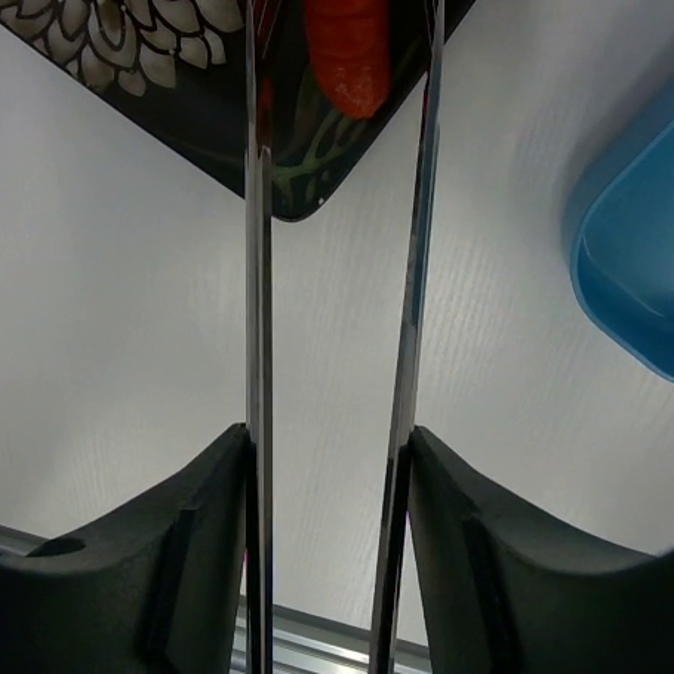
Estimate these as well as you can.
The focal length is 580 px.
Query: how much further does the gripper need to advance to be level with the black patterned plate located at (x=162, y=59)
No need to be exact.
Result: About 16 centimeters
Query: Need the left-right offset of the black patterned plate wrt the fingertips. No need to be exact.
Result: Left: 7 centimeters
